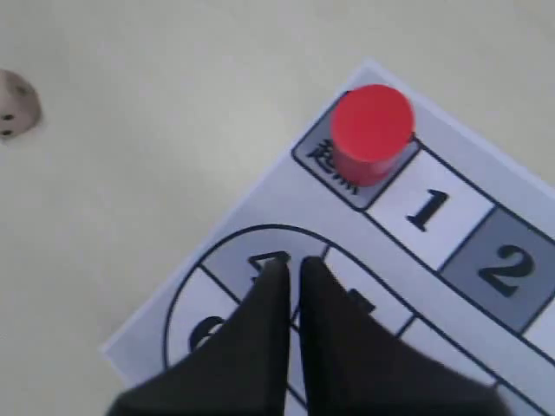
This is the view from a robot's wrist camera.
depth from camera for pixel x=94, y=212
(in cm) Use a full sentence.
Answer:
The z-distance from the camera to pixel x=94, y=212 is 24.8 cm.
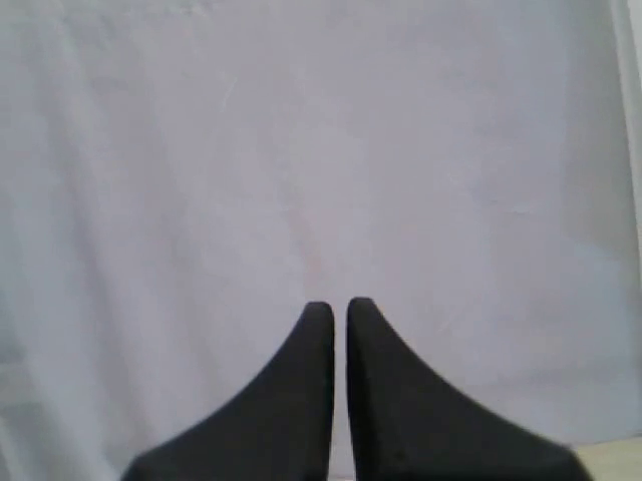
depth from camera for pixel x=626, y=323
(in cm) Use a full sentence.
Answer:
The z-distance from the camera to pixel x=626, y=323 is 69.1 cm.
